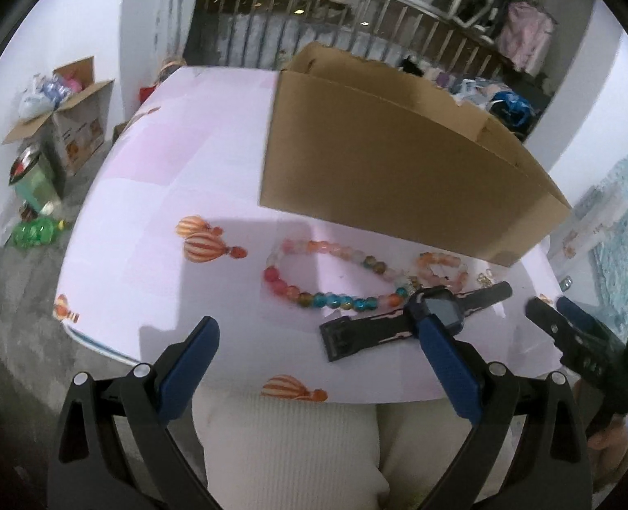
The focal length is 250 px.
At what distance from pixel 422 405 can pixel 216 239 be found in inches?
7.57

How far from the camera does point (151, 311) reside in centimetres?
13.4

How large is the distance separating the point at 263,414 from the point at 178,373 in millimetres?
74

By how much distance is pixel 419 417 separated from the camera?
0.14m

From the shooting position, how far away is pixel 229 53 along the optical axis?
1632 mm

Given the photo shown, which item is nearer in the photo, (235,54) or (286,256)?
(286,256)

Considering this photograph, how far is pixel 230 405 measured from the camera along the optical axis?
11.8 cm

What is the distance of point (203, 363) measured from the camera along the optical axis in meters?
0.09

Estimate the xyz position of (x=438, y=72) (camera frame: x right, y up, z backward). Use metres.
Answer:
(0.671, 0.988, -0.964)

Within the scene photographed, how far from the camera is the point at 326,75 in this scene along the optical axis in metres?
0.28

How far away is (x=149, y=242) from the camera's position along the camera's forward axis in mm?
159

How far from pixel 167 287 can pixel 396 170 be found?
0.571ft

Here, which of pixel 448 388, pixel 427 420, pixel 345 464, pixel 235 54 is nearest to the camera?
pixel 448 388

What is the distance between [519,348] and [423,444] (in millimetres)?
143

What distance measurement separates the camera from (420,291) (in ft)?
0.58

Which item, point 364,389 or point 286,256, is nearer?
point 364,389

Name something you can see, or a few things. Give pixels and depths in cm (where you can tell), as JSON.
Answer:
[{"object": "black wristwatch", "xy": [414, 314], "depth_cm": 16.5}, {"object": "pink bead bracelet", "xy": [443, 269]}, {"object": "long multicoloured bead necklace", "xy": [318, 276]}, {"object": "open cardboard box", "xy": [392, 169], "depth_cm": 16.0}]

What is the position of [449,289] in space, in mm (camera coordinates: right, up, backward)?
(119, -31, -197)
